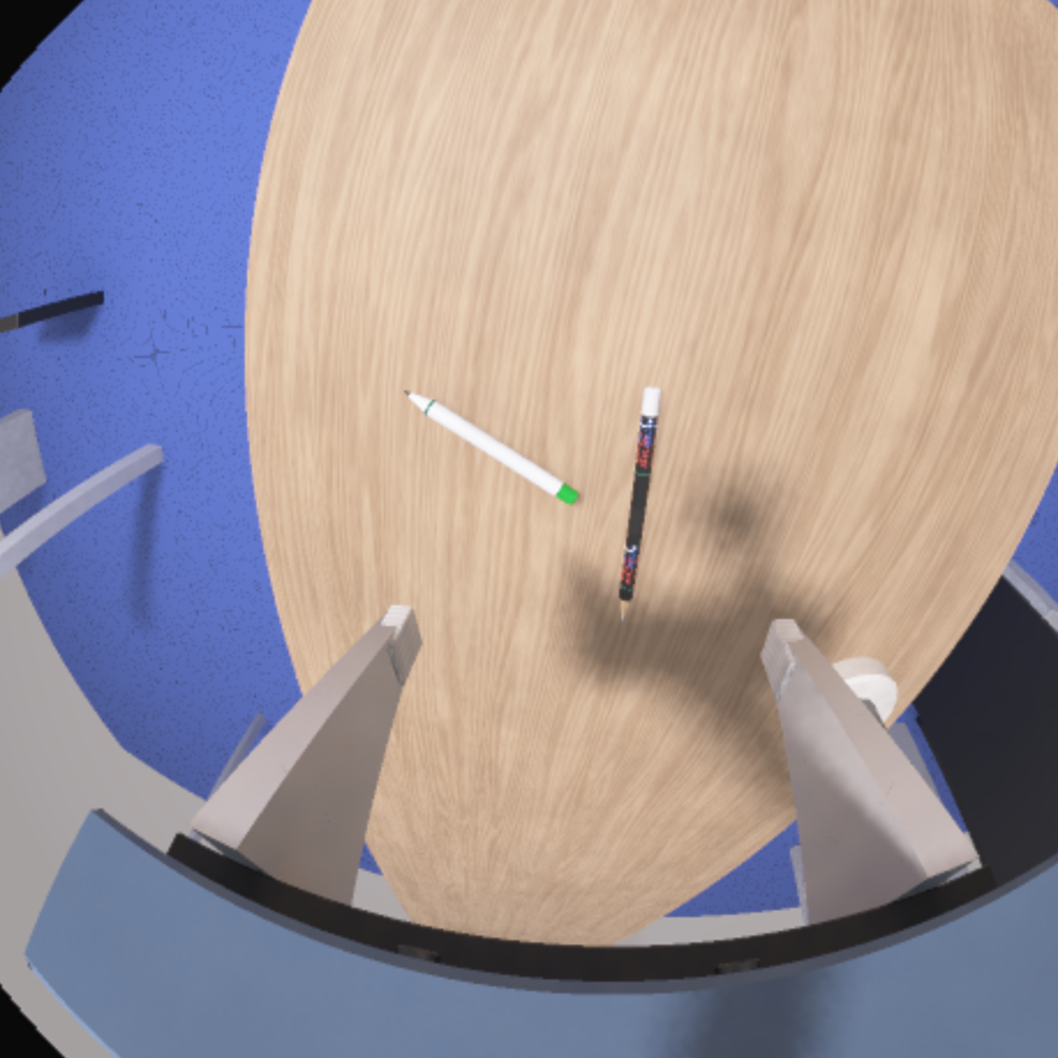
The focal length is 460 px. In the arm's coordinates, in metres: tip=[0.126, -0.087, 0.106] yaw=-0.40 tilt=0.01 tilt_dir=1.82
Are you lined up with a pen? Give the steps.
Pen: at (495, 449)
Going straight down, the gripper lands at: (600, 456)
Error right in the image ≈ -0.048 m
Error up in the image ≈ 0.006 m
Image right, in the arm's axes = (cos(yaw), sin(yaw)) = (cos(-0.40), sin(-0.40)) = (0.921, -0.389)
Image up, in the arm's axes = (-sin(yaw), cos(yaw)) = (0.389, 0.921)
Move = error right × image right + error up × image up = -0.048 × (0.921, -0.389) + 0.006 × (0.389, 0.921) = (-0.042, 0.024) m
Target = tip + move = (0.126, -0.087) + (-0.042, 0.024) = (0.084, -0.063) m
Length of the move = √((-0.042)² + 0.024²) = 0.048 m
Lined up (within 0.02 m)? 0.048 ≥ 0.02, so no
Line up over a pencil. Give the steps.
Pencil: at (638, 493)
Going straight down, the gripper lands at: (600, 456)
Error right in the image ≈ 0.018 m
Error up in the image ≈ -0.015 m
Image right, in the arm's axes = (cos(yaw), sin(yaw)) = (cos(-0.40), sin(-0.40)) = (0.921, -0.389)
Image up, in the arm's axes = (-sin(yaw), cos(yaw)) = (0.389, 0.921)
Move = error right × image right + error up × image up = 0.018 × (0.921, -0.389) + (-0.015) × (0.389, 0.921) = (0.011, -0.021) m
Target = tip + move = (0.126, -0.087) + (0.011, -0.021) = (0.137, -0.108) m
Length of the move = √(0.011² + (-0.021)²) = 0.024 m
Lined up to begin with (within 0.02 m)? 0.024 ≥ 0.02, so no
